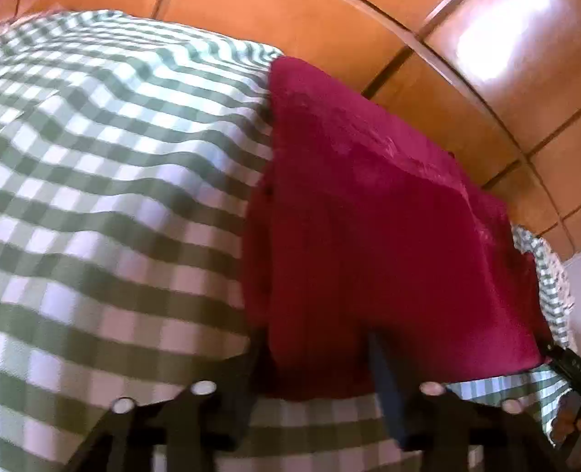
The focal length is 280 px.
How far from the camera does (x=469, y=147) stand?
1.617 feet

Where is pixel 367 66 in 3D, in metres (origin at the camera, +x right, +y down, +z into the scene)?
(0.122, -0.290, 0.399)

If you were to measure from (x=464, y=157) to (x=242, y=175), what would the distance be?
53.8 cm

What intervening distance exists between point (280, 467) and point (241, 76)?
311 millimetres

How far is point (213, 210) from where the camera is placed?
163 millimetres

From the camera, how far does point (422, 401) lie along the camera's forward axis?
65 mm

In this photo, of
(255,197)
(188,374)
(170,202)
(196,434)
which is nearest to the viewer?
(196,434)

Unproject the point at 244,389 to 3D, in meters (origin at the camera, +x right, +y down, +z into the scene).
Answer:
(-0.015, 0.046, 0.075)

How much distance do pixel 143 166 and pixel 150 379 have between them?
0.398ft

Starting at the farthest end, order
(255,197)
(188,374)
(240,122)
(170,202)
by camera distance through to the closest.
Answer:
1. (240,122)
2. (255,197)
3. (170,202)
4. (188,374)

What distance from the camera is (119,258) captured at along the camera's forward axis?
0.383ft

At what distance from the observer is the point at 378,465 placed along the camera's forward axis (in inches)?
4.46

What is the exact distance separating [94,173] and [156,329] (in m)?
0.103

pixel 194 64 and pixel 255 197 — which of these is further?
pixel 194 64

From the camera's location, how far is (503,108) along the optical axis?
0.401m

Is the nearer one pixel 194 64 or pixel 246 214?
pixel 246 214

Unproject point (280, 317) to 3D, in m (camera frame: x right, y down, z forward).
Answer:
(-0.005, 0.035, 0.119)

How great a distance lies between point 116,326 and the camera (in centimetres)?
10.0

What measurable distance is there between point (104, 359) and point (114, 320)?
0.018 metres

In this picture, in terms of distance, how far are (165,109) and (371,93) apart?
376 mm

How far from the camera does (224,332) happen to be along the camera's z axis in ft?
0.409

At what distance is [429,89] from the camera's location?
0.412 m
